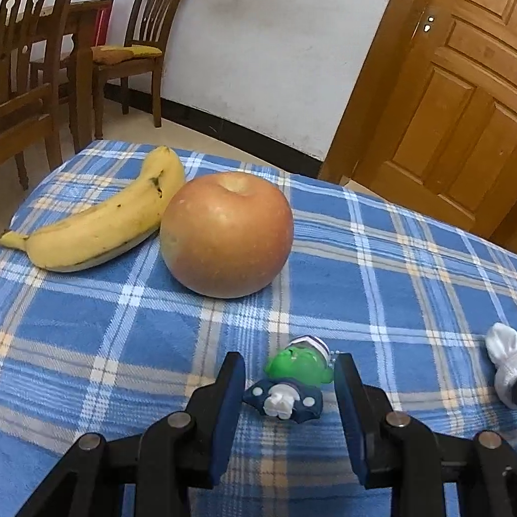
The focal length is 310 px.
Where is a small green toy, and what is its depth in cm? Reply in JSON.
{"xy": [300, 367], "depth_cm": 11.7}
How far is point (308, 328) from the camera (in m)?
0.177
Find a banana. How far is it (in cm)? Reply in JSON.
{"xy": [93, 236], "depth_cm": 14.1}
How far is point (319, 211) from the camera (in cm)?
26.0
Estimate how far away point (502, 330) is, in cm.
19.4
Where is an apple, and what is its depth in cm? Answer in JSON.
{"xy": [227, 226], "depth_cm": 13.4}
